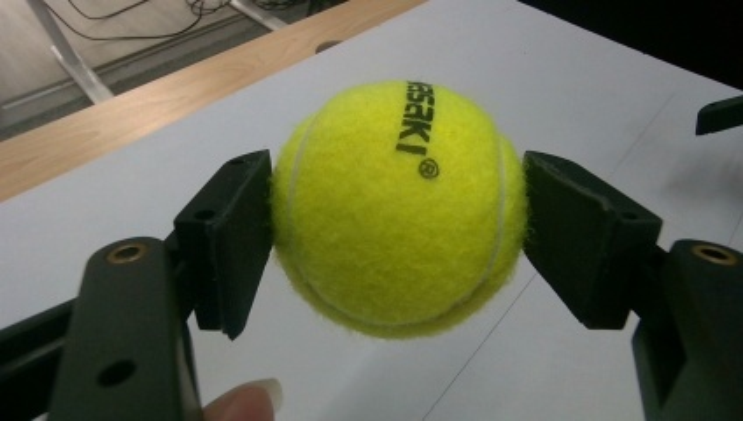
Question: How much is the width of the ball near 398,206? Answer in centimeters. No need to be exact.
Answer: 7 centimeters

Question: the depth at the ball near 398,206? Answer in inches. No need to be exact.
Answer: 3 inches

